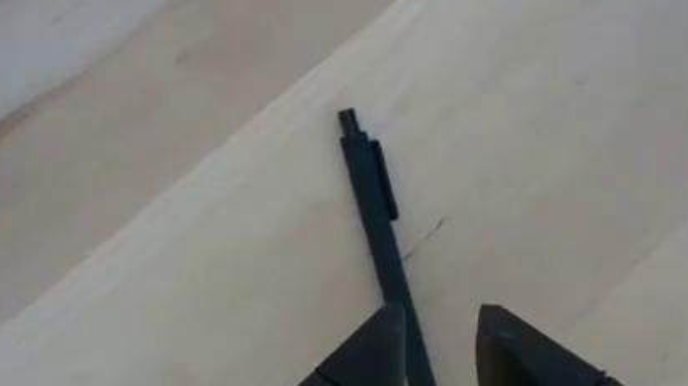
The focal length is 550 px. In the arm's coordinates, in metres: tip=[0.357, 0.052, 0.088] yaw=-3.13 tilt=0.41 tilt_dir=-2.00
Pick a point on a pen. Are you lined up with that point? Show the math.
Pen: pixel (391, 260)
Where the gripper would land: (373, 297)
Gap right in the picture ≈ 0.006 m
Gap up in the picture ≈ 0.014 m
Picture right, in the arm's axes = (cos(yaw), sin(yaw)) = (cos(-3.13), sin(-3.13)) = (-1.000, -0.012)
Picture up, in the arm's axes = (-sin(yaw), cos(yaw)) = (0.012, -1.000)
Move = gap right × picture right + gap up × picture up = 0.006 × (-1.000, -0.012) + 0.014 × (0.012, -1.000) = (-0.006, -0.014) m
Goal = tip + move = (0.357, 0.052) + (-0.006, -0.014) = (0.351, 0.038) m
Distance to move = √((-0.006)² + (-0.014)²) = 0.015 m
Lined up (within 0.02 m)? 0.015 < 0.02, so yes
